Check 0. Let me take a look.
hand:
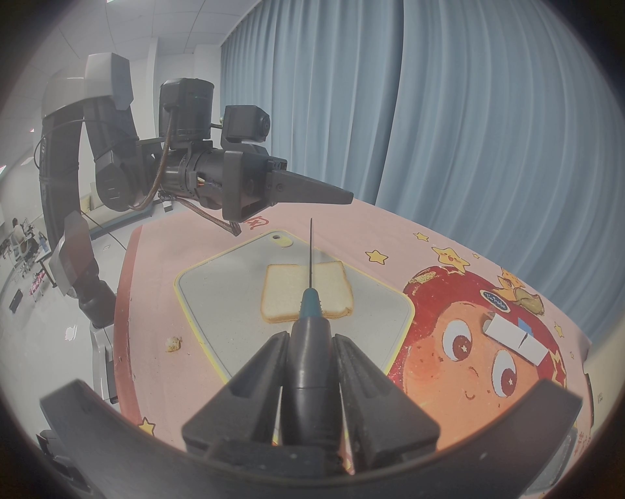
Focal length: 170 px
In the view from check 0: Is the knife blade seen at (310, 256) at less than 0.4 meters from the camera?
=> yes
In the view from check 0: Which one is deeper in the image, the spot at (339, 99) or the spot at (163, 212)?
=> The spot at (163, 212) is deeper.
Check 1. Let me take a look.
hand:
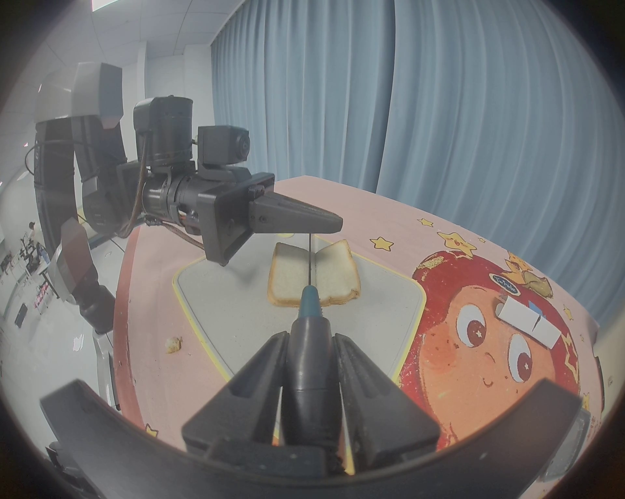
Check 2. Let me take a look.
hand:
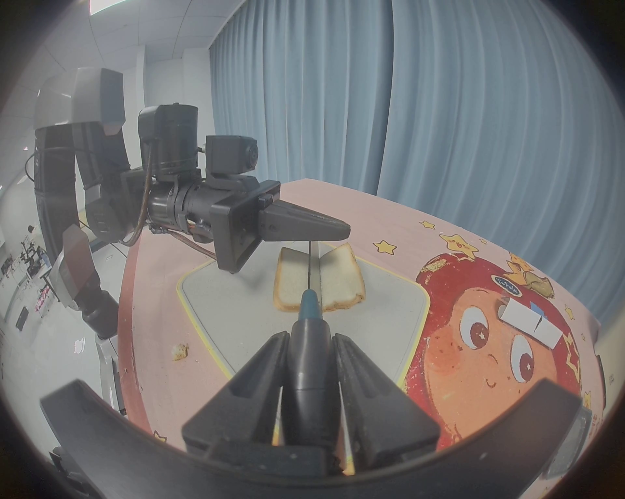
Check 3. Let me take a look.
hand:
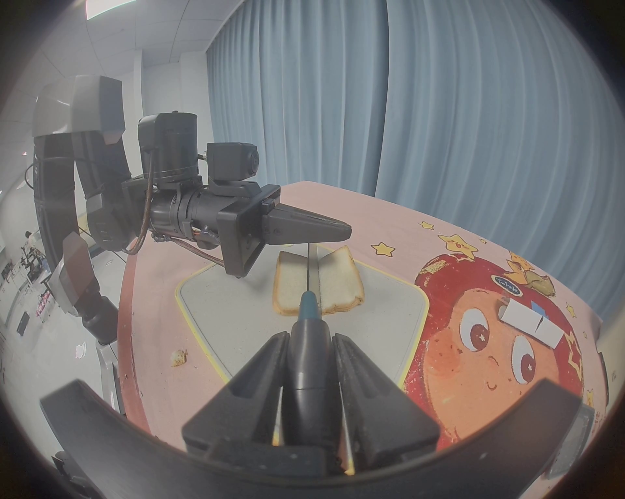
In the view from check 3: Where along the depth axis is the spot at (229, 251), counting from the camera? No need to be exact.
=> It's roughly 0.11 meters from the lens.
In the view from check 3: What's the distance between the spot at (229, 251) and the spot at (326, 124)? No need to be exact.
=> I'd say 1.17 meters.
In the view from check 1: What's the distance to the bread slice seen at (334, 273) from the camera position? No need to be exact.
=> Maybe 0.18 meters.
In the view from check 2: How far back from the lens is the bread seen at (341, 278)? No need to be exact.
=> The camera is 0.18 meters from the bread seen at (341, 278).
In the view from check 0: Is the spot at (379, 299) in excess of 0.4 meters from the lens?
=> no
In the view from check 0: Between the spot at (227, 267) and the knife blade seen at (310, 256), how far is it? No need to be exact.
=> roughly 0.12 meters
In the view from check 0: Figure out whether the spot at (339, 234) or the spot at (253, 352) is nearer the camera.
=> The spot at (253, 352) is closest.
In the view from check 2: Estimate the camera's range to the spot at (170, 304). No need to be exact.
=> It's roughly 0.16 meters from the lens.
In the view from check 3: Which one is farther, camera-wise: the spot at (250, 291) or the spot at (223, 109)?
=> Farther: the spot at (223, 109)
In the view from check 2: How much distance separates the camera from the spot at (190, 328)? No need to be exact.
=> It's roughly 0.14 meters from the lens.
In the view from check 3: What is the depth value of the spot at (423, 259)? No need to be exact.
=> Roughly 0.23 meters.
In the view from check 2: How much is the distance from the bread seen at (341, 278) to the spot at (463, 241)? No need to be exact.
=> Around 0.29 meters, point to point.
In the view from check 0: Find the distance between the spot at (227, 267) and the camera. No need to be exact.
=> Roughly 0.22 meters.
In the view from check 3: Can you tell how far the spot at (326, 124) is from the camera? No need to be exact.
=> 0.94 meters or so.
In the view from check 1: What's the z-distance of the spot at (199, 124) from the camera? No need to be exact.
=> I'd say 2.10 meters.
